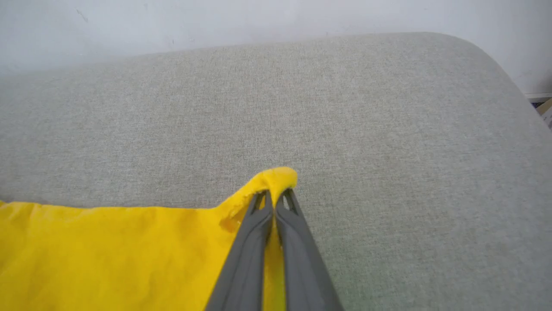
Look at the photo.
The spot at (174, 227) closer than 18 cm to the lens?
Yes
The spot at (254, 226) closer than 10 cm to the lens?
Yes
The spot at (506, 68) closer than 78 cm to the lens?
Yes
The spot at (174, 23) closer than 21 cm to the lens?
No
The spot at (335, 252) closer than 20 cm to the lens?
Yes
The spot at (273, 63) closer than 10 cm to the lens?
No
